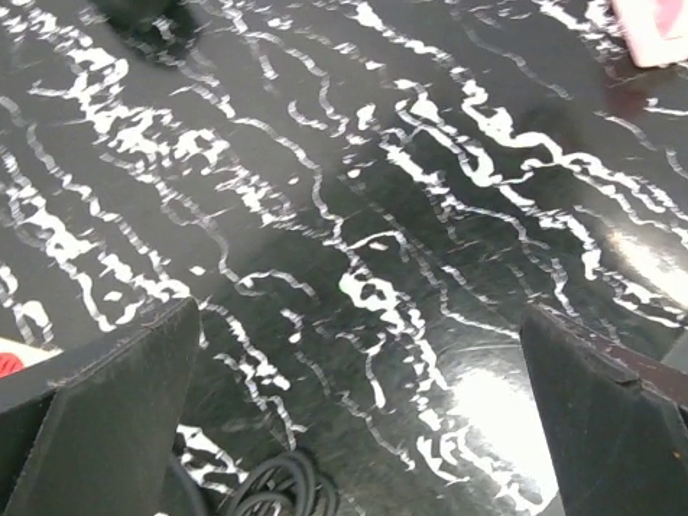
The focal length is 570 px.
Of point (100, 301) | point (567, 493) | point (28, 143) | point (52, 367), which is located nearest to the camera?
point (52, 367)

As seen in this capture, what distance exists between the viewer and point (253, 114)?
477 millimetres

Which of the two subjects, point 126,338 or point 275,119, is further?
point 275,119

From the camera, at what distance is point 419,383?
0.388 m

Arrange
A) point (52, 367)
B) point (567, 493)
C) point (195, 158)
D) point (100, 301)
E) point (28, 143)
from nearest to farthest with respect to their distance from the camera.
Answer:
point (52, 367) < point (567, 493) < point (100, 301) < point (195, 158) < point (28, 143)

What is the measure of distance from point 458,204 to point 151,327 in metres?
0.335

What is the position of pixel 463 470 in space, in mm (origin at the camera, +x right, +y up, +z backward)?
(78, -138, -367)

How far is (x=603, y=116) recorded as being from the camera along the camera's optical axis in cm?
43.0

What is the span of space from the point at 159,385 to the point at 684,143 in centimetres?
43.1

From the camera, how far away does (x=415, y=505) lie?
365mm

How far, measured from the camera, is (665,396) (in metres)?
0.083

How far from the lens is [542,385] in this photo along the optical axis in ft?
0.439

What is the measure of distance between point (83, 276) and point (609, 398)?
17.16 inches

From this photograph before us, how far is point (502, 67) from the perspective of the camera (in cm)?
45.7

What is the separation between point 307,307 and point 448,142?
0.559ft

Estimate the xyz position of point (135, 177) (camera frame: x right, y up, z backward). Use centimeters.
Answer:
(-17.4, 6.8, -47.5)

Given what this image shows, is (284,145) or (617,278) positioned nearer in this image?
(617,278)

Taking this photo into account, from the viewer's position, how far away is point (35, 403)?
81 millimetres

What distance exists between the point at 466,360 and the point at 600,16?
1.025 feet

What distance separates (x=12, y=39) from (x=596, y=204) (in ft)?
1.809

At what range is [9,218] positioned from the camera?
1.574ft

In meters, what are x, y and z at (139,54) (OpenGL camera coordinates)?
(-0.187, 0.187, -0.517)

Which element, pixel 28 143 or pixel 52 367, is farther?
pixel 28 143
